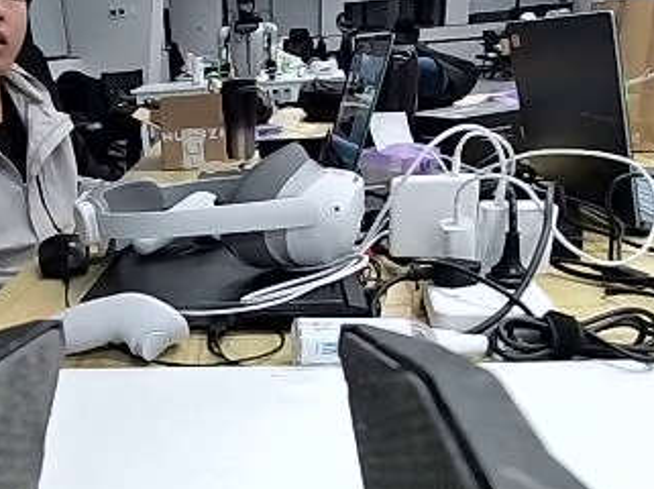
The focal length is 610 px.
### What's the distance from my viewpoint to pixel 15,420?
2.8 in

### What depth does the camera see pixel 502,174 at?
23.4 in

### From pixel 5,159, how far is pixel 168,159?
17.2 in

### From this vantage point, how far off is pixel 306,339?
17.9 in

### Can you tell how far pixel 5,159 is from the camera?
36.5 in

### Give me the range from the camera to pixel 567,127.
36.9 in

### closest to cam between pixel 88,335 and pixel 168,159?
Pixel 88,335

